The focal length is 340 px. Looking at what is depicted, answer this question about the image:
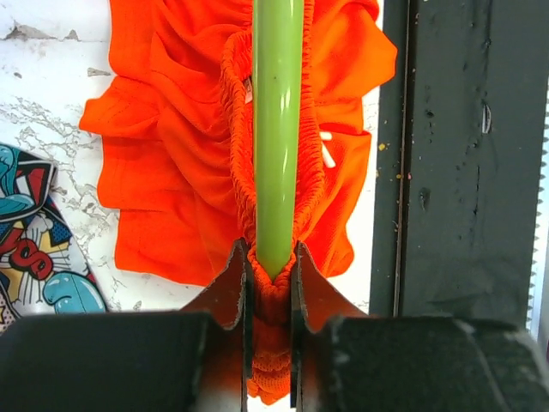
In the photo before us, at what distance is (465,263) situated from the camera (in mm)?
302

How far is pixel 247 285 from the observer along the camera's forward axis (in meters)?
0.095

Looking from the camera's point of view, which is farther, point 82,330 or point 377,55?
point 377,55

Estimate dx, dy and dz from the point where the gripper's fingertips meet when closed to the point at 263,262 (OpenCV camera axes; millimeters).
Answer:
(-3, -1, -39)

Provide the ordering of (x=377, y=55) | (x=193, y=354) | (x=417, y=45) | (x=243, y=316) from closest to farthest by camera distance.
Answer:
(x=193, y=354)
(x=243, y=316)
(x=377, y=55)
(x=417, y=45)

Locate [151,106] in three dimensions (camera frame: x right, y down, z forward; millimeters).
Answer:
(-105, -82, 274)

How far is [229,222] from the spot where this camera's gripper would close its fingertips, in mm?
106

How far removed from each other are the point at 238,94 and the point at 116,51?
153mm

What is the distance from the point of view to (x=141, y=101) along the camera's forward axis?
27.4 centimetres

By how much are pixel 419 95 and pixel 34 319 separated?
1.024 ft

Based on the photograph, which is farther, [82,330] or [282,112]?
[282,112]

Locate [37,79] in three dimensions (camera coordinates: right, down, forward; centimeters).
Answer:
(-21.2, -11.2, 29.1)

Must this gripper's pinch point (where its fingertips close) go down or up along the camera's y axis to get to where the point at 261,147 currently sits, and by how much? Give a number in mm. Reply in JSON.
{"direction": "up", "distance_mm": 36}

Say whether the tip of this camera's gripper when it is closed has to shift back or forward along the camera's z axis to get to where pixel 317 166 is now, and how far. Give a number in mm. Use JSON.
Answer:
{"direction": "forward", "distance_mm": 26}

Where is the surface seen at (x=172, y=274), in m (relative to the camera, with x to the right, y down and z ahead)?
(-0.095, 0.060, 0.300)

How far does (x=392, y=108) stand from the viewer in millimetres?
294

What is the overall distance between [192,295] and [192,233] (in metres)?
0.062

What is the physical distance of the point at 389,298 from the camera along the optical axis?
0.314 metres

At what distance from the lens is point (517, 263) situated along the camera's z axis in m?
0.300

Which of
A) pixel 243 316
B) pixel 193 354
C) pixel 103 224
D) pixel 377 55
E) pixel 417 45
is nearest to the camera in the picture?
pixel 193 354

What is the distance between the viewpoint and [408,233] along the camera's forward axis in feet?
0.991

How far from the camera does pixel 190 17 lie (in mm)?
250

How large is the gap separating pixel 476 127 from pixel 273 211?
0.262 m

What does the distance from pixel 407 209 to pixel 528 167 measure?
0.110 metres

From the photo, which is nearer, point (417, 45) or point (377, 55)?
point (377, 55)

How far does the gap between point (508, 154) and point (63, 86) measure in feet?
1.288

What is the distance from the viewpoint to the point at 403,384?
0.097 feet
